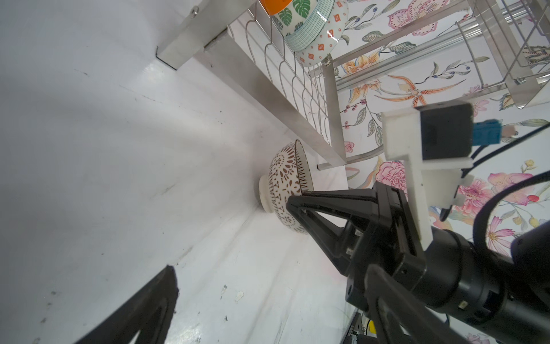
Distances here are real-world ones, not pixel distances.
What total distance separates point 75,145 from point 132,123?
37mm

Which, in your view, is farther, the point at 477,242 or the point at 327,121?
the point at 327,121

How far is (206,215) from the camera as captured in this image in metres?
0.19

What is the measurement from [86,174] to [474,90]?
36.93 inches

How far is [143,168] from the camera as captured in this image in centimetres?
14.8

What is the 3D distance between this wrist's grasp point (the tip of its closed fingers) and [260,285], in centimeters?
16.2

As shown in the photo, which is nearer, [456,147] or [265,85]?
[456,147]

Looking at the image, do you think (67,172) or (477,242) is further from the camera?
(477,242)

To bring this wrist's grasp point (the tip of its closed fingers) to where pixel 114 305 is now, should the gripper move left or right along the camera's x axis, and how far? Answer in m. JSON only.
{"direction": "left", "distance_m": 0.098}

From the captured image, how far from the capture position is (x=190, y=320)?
15.8 centimetres

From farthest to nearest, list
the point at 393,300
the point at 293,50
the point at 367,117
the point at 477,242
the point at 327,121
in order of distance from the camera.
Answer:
1. the point at 367,117
2. the point at 327,121
3. the point at 293,50
4. the point at 477,242
5. the point at 393,300

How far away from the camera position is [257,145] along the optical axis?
0.914ft

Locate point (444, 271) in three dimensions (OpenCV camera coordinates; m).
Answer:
(0.123, 0.070, 0.138)

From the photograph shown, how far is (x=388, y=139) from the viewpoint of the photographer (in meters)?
0.13

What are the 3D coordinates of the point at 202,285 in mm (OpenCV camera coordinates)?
(-62, 99, 172)

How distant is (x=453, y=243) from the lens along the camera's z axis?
14.8 cm

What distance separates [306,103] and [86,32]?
293 millimetres

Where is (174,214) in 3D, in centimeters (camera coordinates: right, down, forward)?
(-8.2, 3.7, 16.3)

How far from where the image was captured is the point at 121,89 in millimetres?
145

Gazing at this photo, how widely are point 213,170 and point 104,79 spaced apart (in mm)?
108

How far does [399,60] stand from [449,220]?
0.55 m

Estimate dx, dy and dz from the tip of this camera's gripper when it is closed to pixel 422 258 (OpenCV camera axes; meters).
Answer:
(0.096, 0.003, 0.028)

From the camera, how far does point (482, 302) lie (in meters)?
0.13

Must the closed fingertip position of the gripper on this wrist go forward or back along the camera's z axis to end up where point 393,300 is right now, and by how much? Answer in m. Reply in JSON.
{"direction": "back", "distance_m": 0.020}

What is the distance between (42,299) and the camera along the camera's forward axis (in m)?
0.10

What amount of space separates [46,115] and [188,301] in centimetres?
15.3

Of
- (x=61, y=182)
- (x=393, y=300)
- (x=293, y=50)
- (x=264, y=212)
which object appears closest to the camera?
(x=393, y=300)
